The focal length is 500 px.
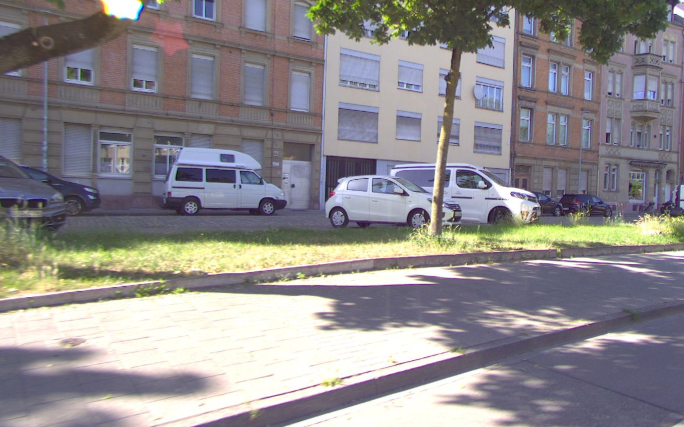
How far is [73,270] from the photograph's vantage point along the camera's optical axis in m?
6.17

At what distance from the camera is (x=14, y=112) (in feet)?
65.4

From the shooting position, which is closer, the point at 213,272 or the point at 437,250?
the point at 213,272

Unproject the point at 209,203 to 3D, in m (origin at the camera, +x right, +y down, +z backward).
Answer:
(-4.96, -0.39, -19.60)

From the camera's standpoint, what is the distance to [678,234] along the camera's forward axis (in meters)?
11.8

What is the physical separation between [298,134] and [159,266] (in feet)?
62.6

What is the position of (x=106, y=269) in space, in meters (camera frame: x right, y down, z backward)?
(-2.79, 0.64, -6.31)

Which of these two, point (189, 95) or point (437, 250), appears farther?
point (189, 95)

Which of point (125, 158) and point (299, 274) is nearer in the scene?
point (299, 274)

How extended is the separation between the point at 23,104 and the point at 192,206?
744 centimetres

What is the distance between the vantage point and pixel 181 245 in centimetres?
804

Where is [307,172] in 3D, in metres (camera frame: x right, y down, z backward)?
(-1.73, -2.02, -25.84)

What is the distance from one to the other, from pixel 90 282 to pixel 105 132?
17.7m

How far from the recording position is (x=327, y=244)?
348 inches

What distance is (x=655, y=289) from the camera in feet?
23.4

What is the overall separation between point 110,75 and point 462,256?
1813 cm

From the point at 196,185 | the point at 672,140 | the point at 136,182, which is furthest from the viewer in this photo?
the point at 672,140

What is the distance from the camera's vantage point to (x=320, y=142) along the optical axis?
2563 cm

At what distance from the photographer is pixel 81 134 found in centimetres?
2120

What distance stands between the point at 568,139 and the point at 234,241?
106 feet

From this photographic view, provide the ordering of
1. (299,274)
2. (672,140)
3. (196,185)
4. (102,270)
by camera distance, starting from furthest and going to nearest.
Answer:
(672,140) > (196,185) > (299,274) > (102,270)

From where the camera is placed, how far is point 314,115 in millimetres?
25465

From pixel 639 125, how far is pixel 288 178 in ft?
97.3
